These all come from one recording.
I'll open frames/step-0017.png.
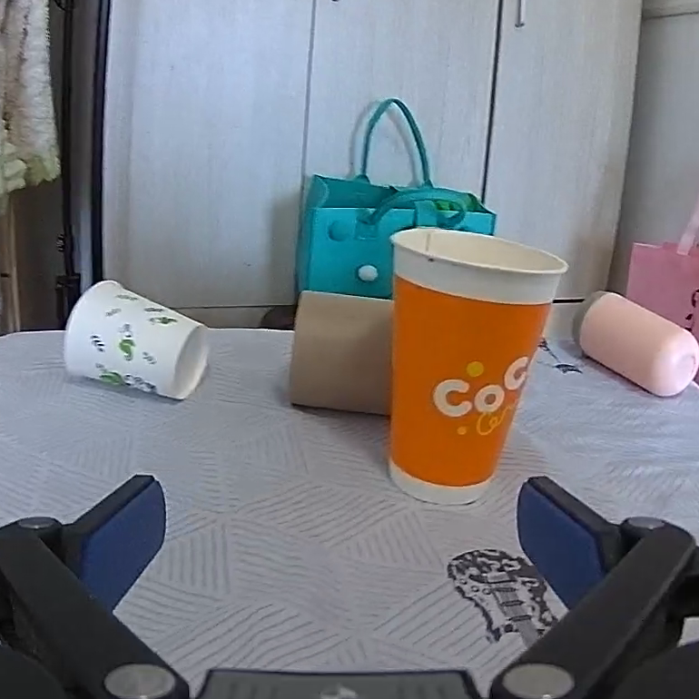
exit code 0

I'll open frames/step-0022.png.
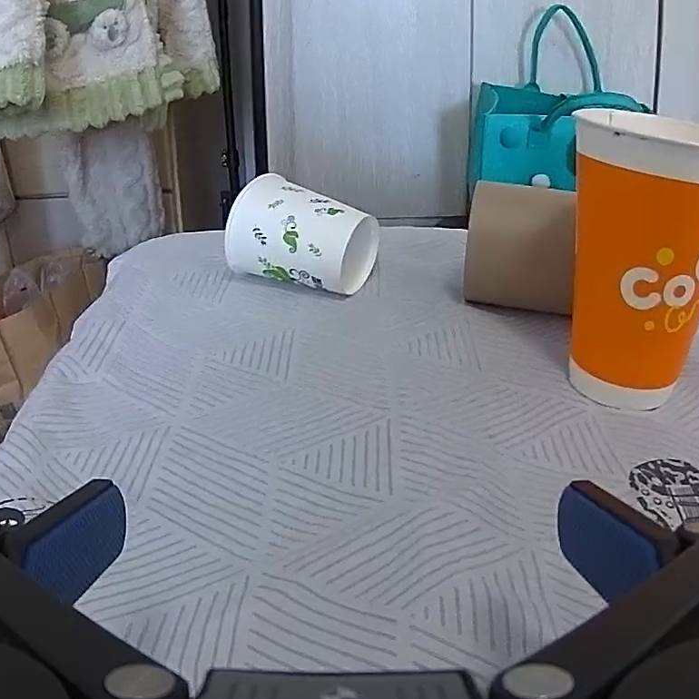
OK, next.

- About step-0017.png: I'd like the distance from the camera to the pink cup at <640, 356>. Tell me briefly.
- Around 51.7 centimetres.
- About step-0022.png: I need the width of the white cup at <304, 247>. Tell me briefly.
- Maybe 6.0 centimetres.
